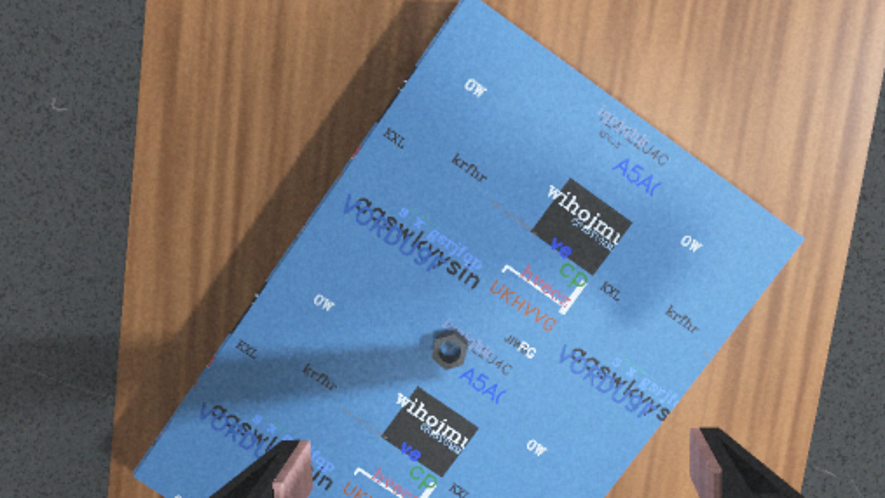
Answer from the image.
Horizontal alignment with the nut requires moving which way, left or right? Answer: left
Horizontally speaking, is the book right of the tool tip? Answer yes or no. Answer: Yes
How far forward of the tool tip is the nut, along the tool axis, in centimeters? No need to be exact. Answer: 6
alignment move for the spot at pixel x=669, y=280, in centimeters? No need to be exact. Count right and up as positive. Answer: 5, 2
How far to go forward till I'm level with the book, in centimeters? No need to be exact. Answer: 7
